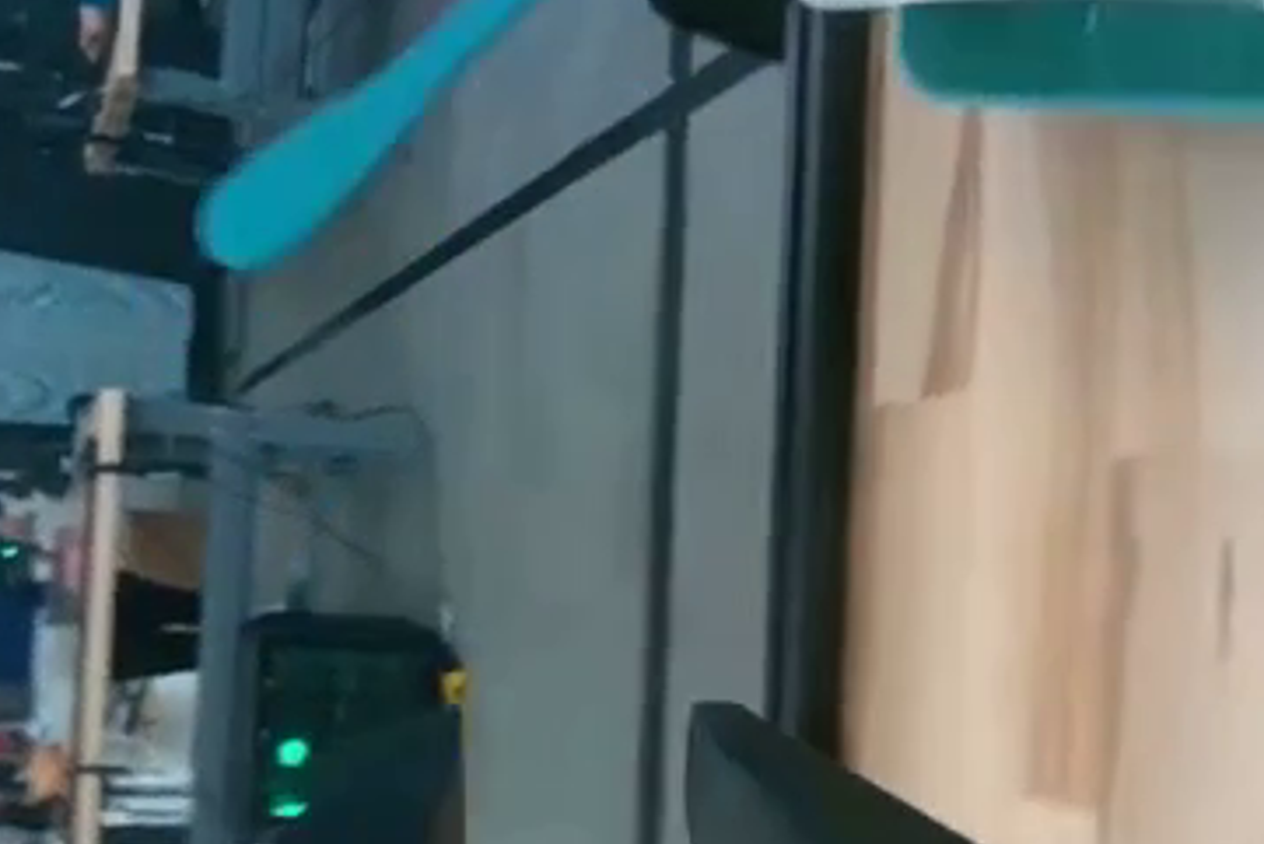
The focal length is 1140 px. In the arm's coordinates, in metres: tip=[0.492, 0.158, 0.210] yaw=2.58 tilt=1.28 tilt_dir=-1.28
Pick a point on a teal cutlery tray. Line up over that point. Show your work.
Teal cutlery tray: at (1052, 57)
Where the gripper would land: right of the image
Error right in the image ~ -0.057 m
Error up in the image ~ 0.191 m
Image right, in the arm's axes = (cos(yaw), sin(yaw)) = (cos(2.58), sin(2.58)) = (-0.846, 0.533)
Image up, in the arm's axes = (-sin(yaw), cos(yaw)) = (-0.533, -0.846)
Move = error right * image right + error up * image up = -0.057 * (-0.846, 0.533) + 0.191 * (-0.533, -0.846) = (-0.054, -0.192) m
New position = tip + move = (0.492, 0.158) + (-0.054, -0.192) = (0.438, -0.034) m
Distance to move = sqrt((-0.054)**2 + (-0.192)**2) = 0.199 m
Lined up before moving (within 0.02 m)? 0.199 >= 0.02, so no
